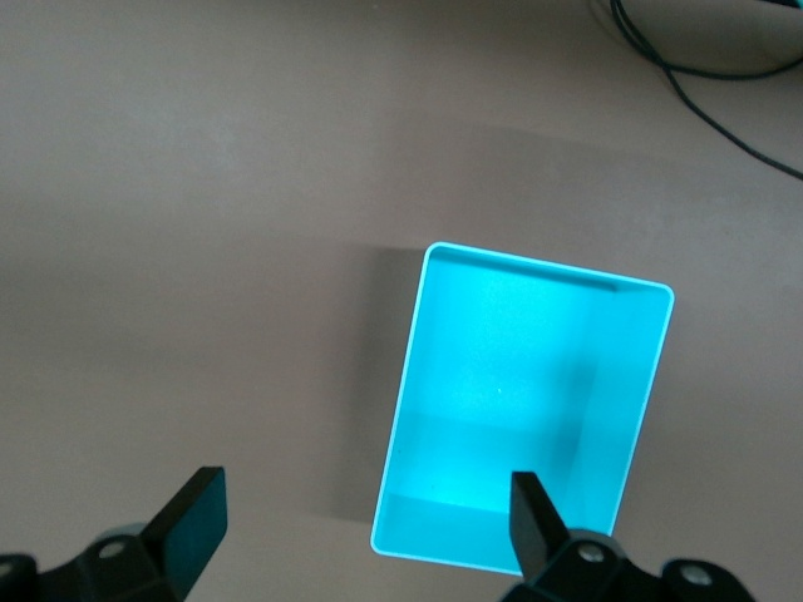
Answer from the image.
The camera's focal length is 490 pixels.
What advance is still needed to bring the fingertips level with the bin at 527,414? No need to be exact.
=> About 40 cm.
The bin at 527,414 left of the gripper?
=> No.
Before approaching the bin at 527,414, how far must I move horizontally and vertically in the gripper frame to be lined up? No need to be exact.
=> Right: 16 cm, down: 12 cm.
